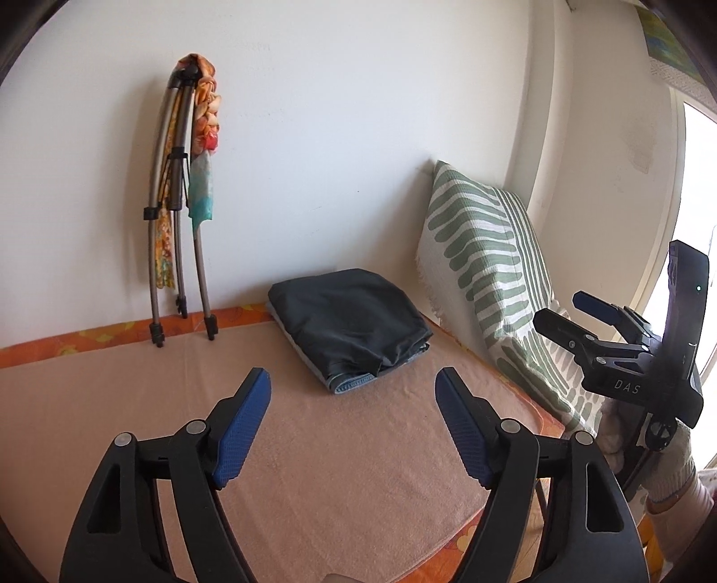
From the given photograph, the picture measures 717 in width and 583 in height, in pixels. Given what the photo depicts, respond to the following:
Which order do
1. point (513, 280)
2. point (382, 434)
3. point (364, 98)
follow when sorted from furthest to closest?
1. point (513, 280)
2. point (364, 98)
3. point (382, 434)

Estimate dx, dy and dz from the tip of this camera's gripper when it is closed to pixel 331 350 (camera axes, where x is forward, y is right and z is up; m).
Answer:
(0.303, -0.035, -0.049)

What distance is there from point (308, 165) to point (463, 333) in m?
0.554

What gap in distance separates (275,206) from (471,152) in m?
0.660

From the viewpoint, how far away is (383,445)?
1.210 ft

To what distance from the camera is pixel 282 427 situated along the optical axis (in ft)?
1.184

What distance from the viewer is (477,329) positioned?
25.69 inches

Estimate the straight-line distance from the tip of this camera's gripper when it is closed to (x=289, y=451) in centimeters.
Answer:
27.9

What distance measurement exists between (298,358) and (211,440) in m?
0.433

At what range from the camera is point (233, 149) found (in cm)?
42.6

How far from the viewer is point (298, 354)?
1.655ft

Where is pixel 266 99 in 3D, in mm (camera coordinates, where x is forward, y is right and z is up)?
(403, -165, 376)

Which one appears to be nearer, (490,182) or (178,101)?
(178,101)

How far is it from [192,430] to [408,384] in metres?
0.467

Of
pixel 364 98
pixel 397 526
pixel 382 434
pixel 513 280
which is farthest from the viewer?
pixel 513 280

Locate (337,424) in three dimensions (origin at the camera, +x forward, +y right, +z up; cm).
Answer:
(38.8, -2.4, -19.1)

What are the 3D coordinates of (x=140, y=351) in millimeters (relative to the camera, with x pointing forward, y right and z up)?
(396, -398, -99)

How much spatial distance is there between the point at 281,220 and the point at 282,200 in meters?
0.044

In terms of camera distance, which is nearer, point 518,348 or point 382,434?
point 382,434

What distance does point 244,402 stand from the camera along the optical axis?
8.9cm

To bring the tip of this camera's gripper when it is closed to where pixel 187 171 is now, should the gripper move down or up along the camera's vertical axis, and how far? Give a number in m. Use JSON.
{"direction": "up", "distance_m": 0.240}

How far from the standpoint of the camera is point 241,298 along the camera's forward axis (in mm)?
590

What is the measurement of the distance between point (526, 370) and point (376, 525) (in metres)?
0.486

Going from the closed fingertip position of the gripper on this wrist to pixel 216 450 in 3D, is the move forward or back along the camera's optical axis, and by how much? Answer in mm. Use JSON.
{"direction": "back", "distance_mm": 65}

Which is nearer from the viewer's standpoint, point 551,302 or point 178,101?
point 178,101

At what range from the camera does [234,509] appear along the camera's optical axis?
23.5cm

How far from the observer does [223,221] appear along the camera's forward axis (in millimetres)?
486
